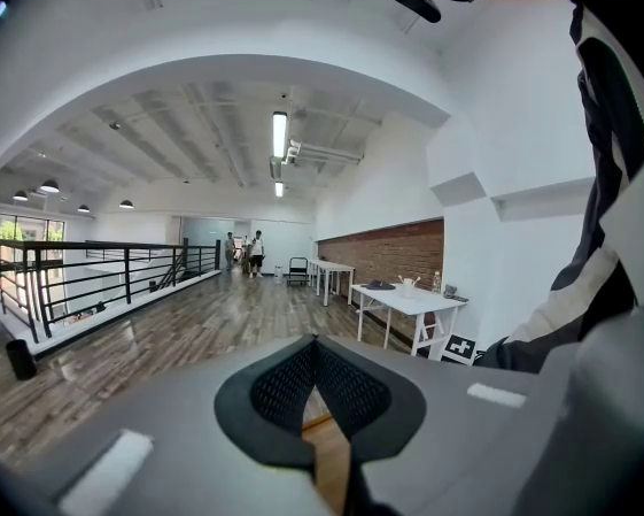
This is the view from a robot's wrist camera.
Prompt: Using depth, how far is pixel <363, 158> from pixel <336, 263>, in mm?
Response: 2533 mm.

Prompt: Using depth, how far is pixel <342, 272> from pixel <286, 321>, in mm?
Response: 1937 mm.

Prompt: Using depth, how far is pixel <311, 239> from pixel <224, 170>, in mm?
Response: 3636 mm.

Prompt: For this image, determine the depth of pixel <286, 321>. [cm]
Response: 245.4 cm.

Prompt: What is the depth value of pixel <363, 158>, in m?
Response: 2.821 m.

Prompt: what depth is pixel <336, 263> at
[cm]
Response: 440.7 cm.

